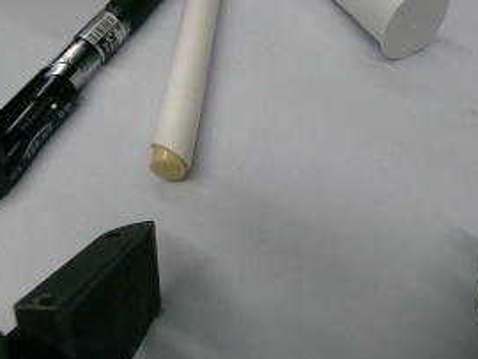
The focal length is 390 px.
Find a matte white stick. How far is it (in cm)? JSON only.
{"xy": [177, 119], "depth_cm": 11.5}
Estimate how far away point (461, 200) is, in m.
0.115
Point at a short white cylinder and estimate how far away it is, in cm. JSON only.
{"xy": [402, 22], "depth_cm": 12.9}
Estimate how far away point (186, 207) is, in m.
0.114
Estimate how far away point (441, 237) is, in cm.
10.9
